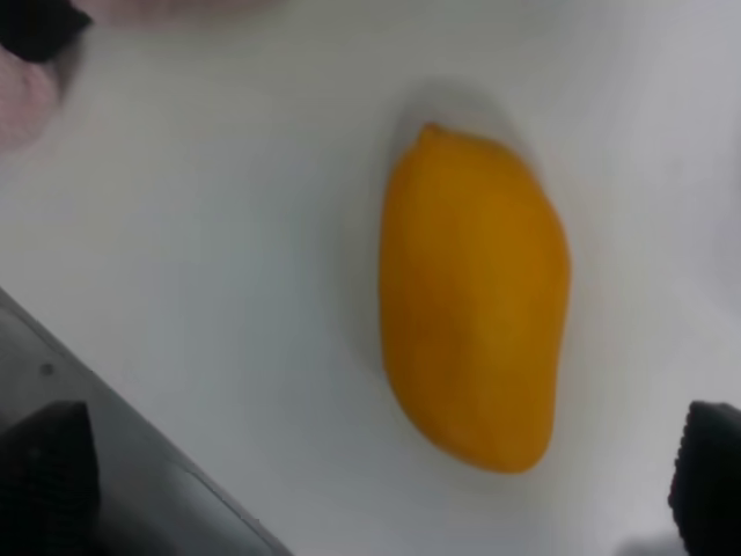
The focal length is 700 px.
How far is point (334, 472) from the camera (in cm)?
29.8
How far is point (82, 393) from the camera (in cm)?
31.0
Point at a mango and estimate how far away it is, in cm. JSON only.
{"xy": [475, 300], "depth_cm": 23.1}
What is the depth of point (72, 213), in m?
0.298
